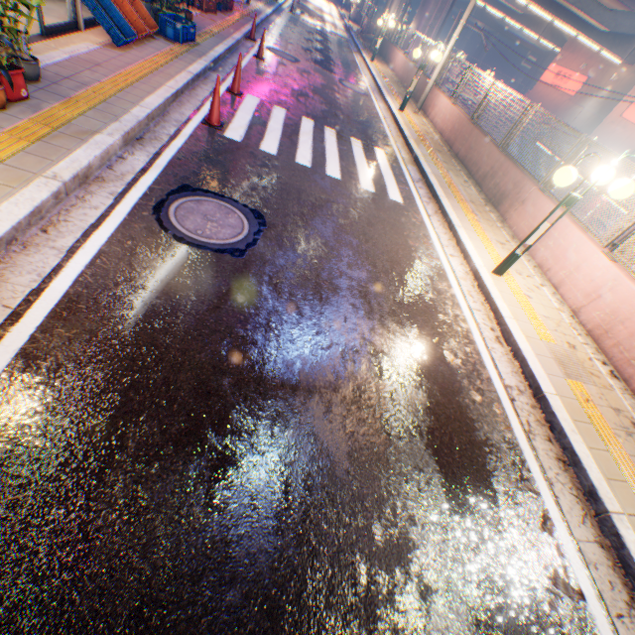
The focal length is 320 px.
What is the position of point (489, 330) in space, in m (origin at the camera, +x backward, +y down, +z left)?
(-5.07, 0.21, -2.75)

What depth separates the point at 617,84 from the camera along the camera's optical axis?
2586cm

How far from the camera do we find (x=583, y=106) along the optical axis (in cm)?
2830

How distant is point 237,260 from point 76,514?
9.49 ft

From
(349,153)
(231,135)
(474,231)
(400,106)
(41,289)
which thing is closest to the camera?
(41,289)

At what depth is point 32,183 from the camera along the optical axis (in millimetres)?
3379

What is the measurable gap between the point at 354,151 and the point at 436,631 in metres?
9.15

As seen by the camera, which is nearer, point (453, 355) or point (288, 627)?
point (288, 627)

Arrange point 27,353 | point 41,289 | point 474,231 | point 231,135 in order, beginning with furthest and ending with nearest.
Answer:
1. point 474,231
2. point 231,135
3. point 41,289
4. point 27,353

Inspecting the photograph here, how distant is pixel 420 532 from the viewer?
8.77 feet

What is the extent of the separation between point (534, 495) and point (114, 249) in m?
5.19

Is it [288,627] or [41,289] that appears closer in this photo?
[288,627]

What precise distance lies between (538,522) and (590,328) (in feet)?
13.6

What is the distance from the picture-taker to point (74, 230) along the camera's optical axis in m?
3.43

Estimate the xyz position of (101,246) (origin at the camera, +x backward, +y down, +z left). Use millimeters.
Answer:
(-3432, -767, 2332)

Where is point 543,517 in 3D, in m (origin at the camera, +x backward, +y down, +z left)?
(-3.20, 2.01, -2.27)

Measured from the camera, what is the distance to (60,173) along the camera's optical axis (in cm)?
363

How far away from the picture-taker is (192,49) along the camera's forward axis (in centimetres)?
857

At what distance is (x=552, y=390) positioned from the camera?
4.29 metres

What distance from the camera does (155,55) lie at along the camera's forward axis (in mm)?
7238

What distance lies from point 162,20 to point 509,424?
38.4ft

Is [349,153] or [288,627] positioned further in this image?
[349,153]

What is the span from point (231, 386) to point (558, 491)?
12.1 ft
